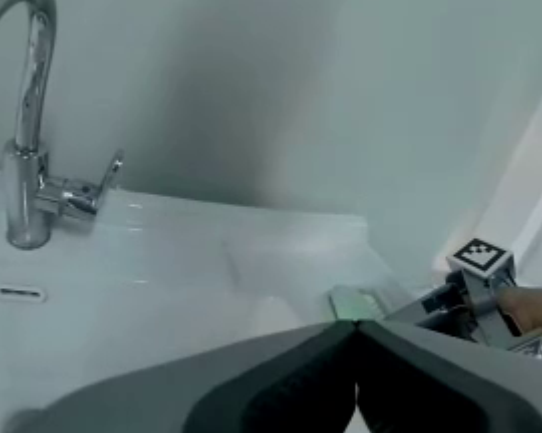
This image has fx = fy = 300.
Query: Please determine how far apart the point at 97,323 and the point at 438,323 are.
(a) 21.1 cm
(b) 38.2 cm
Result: (b)
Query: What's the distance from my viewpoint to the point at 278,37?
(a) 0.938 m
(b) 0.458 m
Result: (b)
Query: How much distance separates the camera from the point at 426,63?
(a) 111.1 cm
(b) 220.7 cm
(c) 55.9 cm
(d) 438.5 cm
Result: (c)
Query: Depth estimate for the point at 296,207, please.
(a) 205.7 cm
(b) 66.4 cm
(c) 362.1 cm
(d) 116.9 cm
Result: (b)
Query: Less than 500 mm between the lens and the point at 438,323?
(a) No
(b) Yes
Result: (b)
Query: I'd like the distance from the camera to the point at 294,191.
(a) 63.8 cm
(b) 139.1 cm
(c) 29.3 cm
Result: (a)
